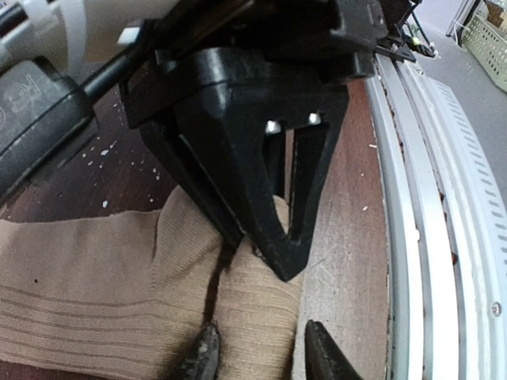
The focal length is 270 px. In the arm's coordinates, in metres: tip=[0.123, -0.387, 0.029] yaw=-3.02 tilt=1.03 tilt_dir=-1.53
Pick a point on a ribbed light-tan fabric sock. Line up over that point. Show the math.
Ribbed light-tan fabric sock: pixel (103, 296)
Going straight down, the gripper lands at: (263, 333)
Error right in the image ≈ -0.076 m
Error up in the image ≈ 0.011 m
Image right, in the arm's axes = (cos(yaw), sin(yaw)) = (cos(-3.02), sin(-3.02)) = (-0.993, -0.121)
Image up, in the arm's axes = (-sin(yaw), cos(yaw)) = (0.121, -0.993)
Move = error right × image right + error up × image up = -0.076 × (-0.993, -0.121) + 0.011 × (0.121, -0.993) = (0.077, -0.002) m
Target = tip + move = (0.123, -0.387) + (0.077, -0.002) = (0.200, -0.389) m
Distance to move = √(0.077² + (-0.002)²) = 0.077 m
Already lined up (within 0.02 m)? 0.077 ≥ 0.02, so no
